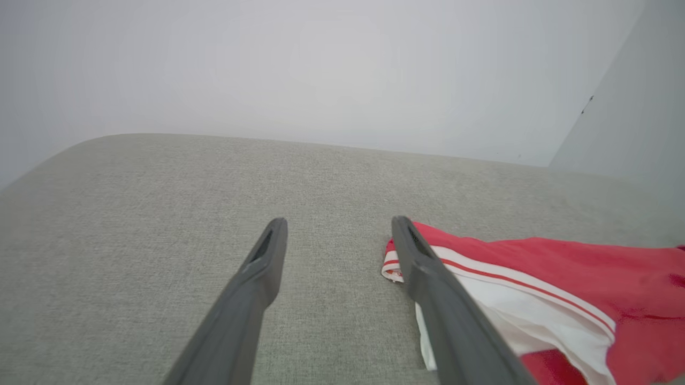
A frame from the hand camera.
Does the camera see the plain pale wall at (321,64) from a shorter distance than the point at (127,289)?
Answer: no
